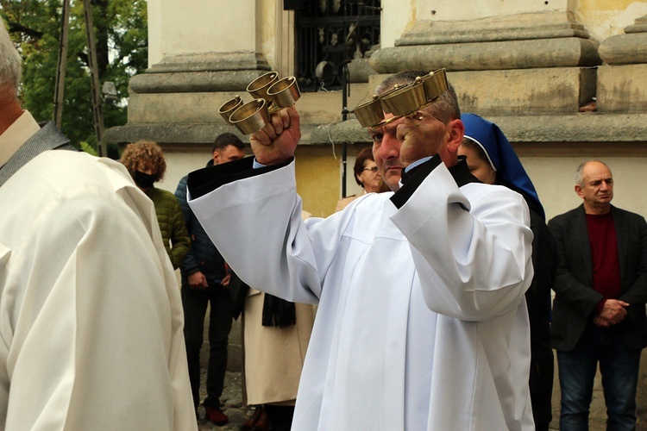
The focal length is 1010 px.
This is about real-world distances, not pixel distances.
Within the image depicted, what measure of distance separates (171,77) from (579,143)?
3.88m

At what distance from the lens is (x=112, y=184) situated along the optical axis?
212cm

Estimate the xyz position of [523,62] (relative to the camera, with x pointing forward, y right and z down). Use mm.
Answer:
(6602, 1303, -999)

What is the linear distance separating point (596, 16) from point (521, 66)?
585mm

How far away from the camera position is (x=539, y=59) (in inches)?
257

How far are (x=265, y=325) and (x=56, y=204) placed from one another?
468 centimetres

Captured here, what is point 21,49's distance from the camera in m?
24.5

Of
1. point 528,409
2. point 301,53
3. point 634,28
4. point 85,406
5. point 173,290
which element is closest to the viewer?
point 85,406

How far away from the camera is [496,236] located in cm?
243

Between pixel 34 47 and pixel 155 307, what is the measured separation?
24.6 metres

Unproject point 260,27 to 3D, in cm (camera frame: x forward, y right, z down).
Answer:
(867, -54, -162)

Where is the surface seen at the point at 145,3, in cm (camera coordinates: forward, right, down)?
(2517, -443, -529)

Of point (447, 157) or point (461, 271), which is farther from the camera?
point (447, 157)

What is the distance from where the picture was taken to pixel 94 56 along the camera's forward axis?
51.2 feet

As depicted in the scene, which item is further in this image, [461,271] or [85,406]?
[461,271]

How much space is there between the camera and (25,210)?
198 centimetres

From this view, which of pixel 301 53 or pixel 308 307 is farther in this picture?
pixel 301 53

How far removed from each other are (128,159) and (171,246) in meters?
1.11

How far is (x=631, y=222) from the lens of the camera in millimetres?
5828

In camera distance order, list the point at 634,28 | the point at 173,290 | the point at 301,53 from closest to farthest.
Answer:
the point at 173,290
the point at 634,28
the point at 301,53

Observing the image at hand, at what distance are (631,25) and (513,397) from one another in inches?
169

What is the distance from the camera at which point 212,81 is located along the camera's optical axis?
861cm

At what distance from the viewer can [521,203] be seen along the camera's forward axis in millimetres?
2750
